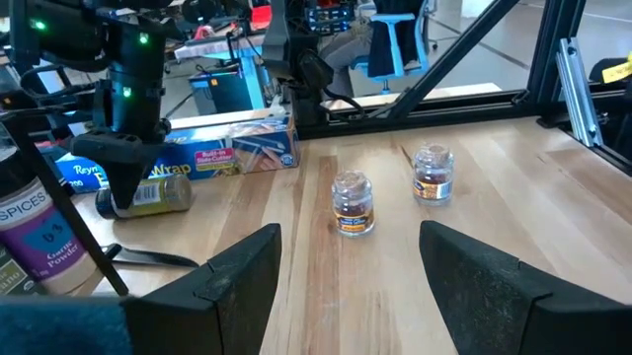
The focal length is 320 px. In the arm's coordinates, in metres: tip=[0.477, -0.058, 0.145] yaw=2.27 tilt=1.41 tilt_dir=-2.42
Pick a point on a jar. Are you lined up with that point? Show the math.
Jar: pixel (39, 237)
Spot straight below the gripper: below the image
Gap right in the image ≈ -0.213 m
Gap up in the image ≈ 0.086 m
Image right, in the arm's axes = (cos(yaw), sin(yaw)) = (cos(2.27), sin(2.27)) = (-0.644, 0.765)
Image up, in the arm's axes = (-sin(yaw), cos(yaw)) = (-0.765, -0.644)
Move = gap right × image right + gap up × image up = -0.213 × (-0.644, 0.765) + 0.086 × (-0.765, -0.644) = (0.071, -0.218) m
Target = tip + move = (0.477, -0.058) + (0.071, -0.218) = (0.548, -0.276) m
Length of the move = √(0.071² + (-0.218)²) = 0.229 m
Lined up (within 0.02 m)? 0.229 ≥ 0.02, so no
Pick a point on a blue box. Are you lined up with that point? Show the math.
Blue box: pixel (213, 157)
Spot straight below the gripper: below the image
Gap right in the image ≈ -0.172 m
Gap up in the image ≈ 0.320 m
Image right, in the arm's axes = (cos(yaw), sin(yaw)) = (cos(2.27), sin(2.27)) = (-0.644, 0.765)
Image up, in the arm's axes = (-sin(yaw), cos(yaw)) = (-0.765, -0.644)
Move = gap right × image right + gap up × image up = -0.172 × (-0.644, 0.765) + 0.320 × (-0.765, -0.644) = (-0.134, -0.338) m
Target = tip + move = (0.477, -0.058) + (-0.134, -0.338) = (0.343, -0.396) m
Length of the move = √((-0.134)² + (-0.338)²) = 0.364 m
Lined up (within 0.02 m)? 0.364 ≥ 0.02, so no
